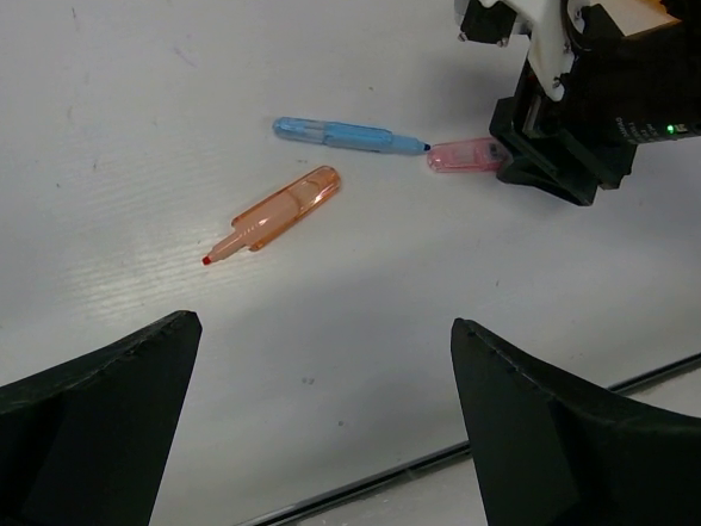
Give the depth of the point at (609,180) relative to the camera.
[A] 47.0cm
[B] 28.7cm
B

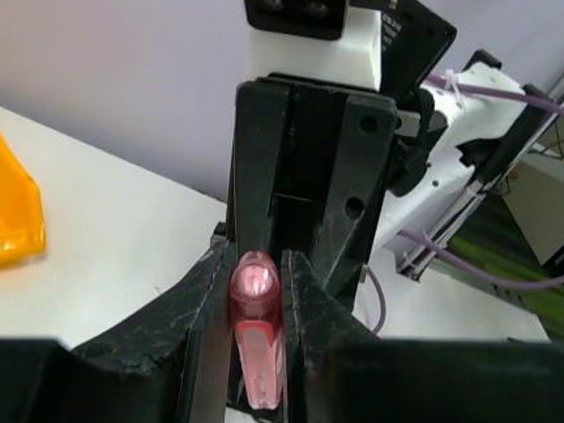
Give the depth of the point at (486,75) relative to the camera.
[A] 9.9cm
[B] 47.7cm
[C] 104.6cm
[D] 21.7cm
B

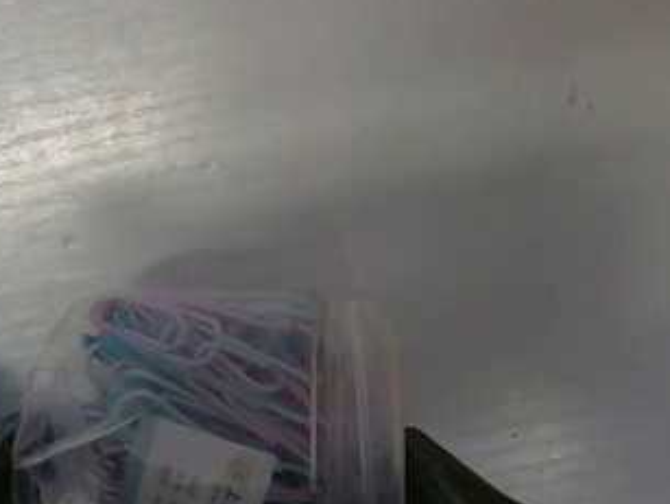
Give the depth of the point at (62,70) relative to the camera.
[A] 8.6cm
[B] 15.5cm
B

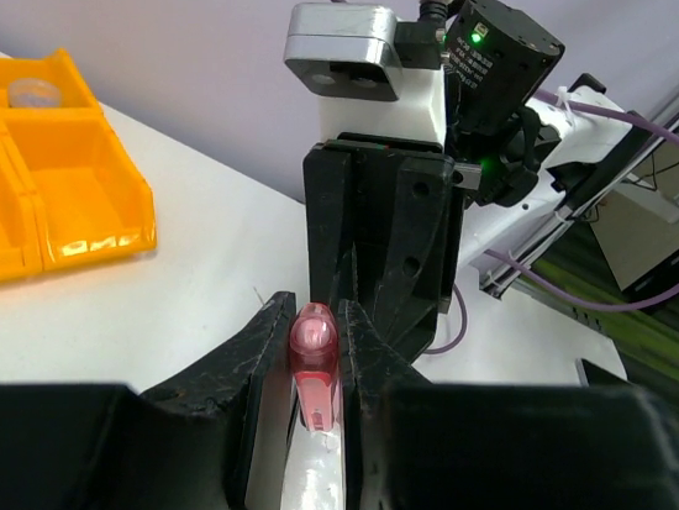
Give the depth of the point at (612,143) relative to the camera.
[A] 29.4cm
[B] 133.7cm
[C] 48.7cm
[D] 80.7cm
C

